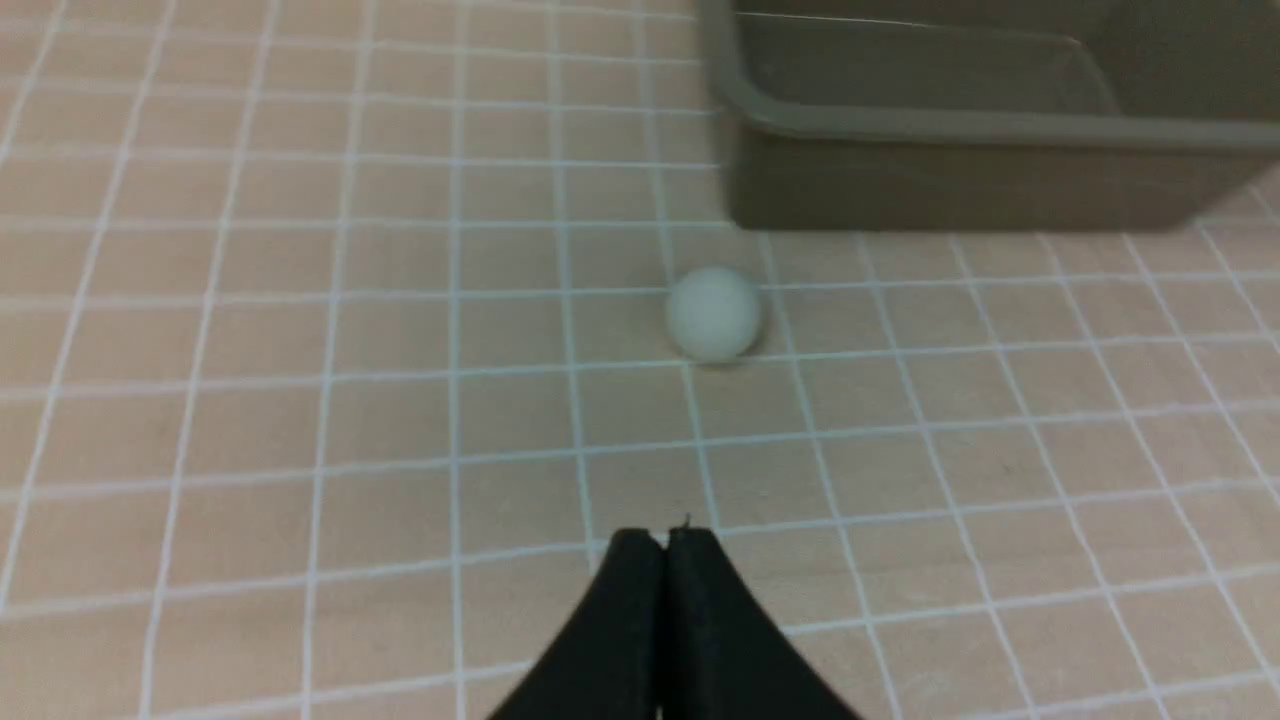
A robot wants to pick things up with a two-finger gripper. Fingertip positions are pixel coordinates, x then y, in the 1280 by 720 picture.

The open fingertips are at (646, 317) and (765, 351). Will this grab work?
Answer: Yes

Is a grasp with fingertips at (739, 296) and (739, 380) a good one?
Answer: No

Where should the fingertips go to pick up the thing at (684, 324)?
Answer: [[638, 310], [775, 355]]

